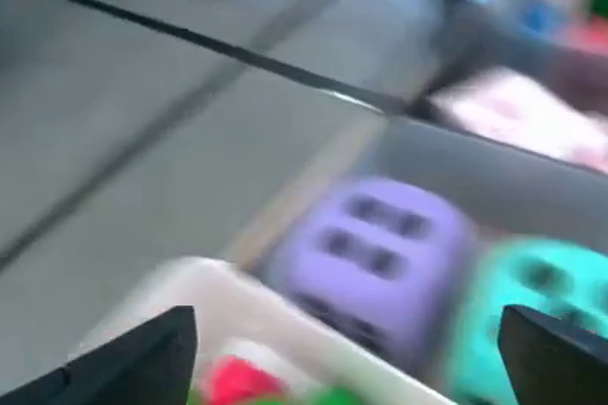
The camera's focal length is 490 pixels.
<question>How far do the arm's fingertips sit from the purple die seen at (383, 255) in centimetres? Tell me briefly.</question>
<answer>About 13.4 centimeters from the purple die seen at (383, 255).</answer>
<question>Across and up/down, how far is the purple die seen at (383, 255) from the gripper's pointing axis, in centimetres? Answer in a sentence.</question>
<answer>The alignment correction needed for the purple die seen at (383, 255) in the gripper's own frame is 2.4 centimeters right and 3.2 centimeters down.</answer>
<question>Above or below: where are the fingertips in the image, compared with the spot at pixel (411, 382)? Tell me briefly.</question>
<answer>The fingertips appear above the spot at pixel (411, 382) in the image.</answer>
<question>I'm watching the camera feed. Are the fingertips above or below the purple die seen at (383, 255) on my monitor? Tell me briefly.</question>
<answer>In the image, the fingertips are below the purple die seen at (383, 255).</answer>
